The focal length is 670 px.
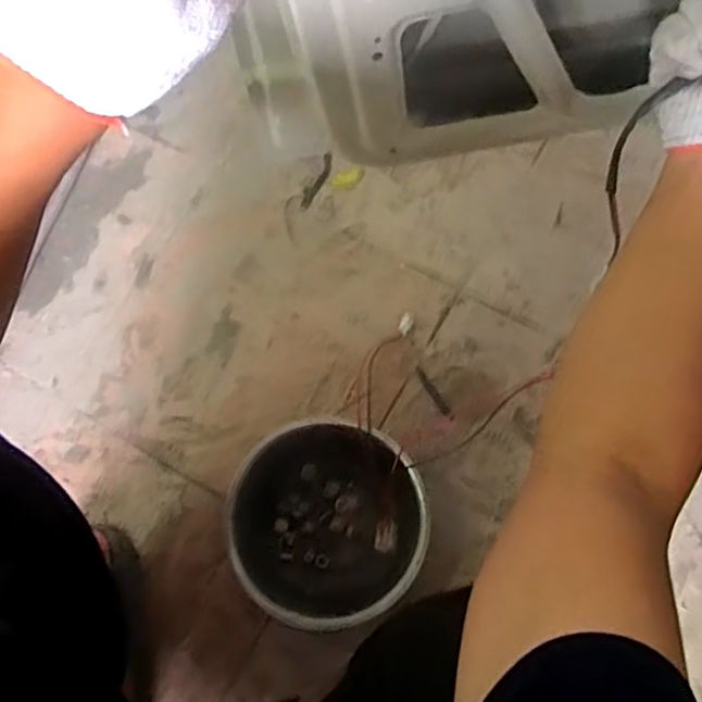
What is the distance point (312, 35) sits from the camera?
18.57 inches

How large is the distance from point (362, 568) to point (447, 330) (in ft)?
1.073

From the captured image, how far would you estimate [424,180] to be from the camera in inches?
38.80

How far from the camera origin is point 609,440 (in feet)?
1.309

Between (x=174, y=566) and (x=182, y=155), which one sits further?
(x=182, y=155)

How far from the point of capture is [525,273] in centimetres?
92.2

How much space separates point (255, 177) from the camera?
999 millimetres

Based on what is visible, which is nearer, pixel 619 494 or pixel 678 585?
pixel 619 494

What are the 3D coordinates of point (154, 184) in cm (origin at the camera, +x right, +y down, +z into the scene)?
(-29.6, -25.2, 101.6)

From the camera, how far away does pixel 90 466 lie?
877 mm

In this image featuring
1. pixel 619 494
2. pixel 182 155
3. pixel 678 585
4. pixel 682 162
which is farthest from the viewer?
pixel 182 155

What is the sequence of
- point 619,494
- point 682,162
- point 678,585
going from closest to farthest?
point 619,494
point 682,162
point 678,585

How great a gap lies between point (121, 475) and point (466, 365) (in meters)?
0.473

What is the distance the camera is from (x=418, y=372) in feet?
2.923

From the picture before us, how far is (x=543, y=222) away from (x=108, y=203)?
0.642 m

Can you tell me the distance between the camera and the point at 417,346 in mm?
906

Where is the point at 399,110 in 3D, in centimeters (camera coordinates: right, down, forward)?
(3.9, -19.5, 54.4)

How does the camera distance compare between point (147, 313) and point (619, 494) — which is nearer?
point (619, 494)

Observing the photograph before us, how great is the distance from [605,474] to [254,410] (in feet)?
1.853

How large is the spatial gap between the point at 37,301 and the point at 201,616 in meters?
0.498

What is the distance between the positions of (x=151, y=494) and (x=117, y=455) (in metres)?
0.071

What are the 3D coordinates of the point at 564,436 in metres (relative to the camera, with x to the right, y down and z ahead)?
(0.129, 0.052, 0.407)

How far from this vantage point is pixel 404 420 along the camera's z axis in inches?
34.32
